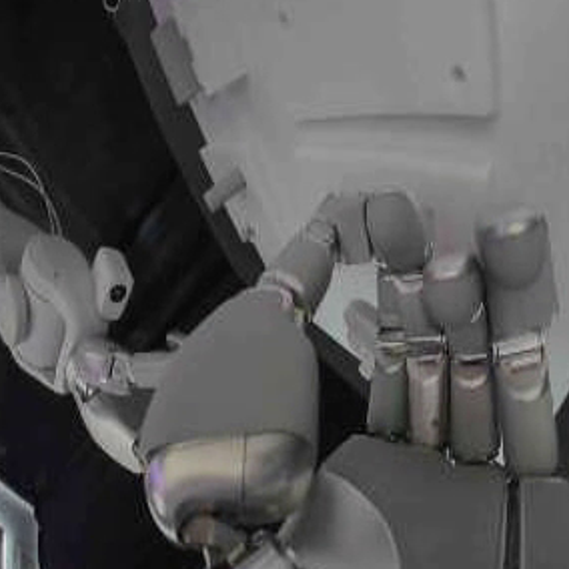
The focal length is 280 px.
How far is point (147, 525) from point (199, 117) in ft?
3.700

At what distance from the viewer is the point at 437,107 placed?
70 millimetres

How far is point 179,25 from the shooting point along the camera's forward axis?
182 mm

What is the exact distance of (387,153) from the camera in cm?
10.5

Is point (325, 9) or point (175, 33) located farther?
point (175, 33)

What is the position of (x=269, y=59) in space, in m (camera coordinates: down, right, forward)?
(-0.097, -0.013, 0.133)

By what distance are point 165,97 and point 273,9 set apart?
32.8 centimetres

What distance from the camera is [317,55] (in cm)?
10.1

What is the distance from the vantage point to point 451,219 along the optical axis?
88mm

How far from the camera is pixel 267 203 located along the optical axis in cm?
22.7

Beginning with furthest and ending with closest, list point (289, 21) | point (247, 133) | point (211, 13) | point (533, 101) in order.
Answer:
point (247, 133) → point (211, 13) → point (289, 21) → point (533, 101)

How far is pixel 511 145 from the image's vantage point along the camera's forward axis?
0.062 metres

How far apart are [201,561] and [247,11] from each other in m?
1.011

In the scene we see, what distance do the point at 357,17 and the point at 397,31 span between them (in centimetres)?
1.7

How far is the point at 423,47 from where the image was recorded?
64 mm

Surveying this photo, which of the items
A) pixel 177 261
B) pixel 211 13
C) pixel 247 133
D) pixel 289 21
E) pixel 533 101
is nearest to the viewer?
pixel 533 101

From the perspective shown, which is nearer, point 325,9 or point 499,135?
point 499,135

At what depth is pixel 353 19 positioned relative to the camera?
3.08 inches

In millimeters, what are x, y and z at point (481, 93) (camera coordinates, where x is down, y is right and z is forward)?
(-45, 53, 56)

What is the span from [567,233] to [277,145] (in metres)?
0.166

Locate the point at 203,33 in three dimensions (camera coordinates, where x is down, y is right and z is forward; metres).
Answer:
(-0.140, -0.067, 0.165)

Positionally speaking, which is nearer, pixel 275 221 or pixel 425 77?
pixel 425 77
